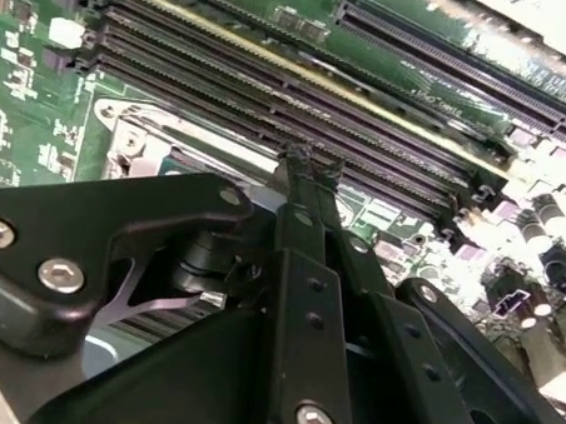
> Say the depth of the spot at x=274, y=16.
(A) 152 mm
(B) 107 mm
(A)
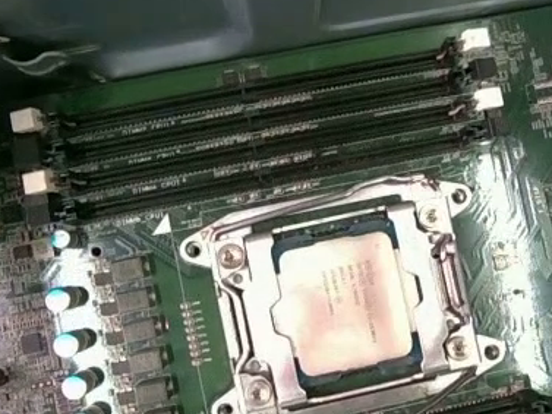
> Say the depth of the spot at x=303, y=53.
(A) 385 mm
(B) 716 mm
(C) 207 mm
(C)
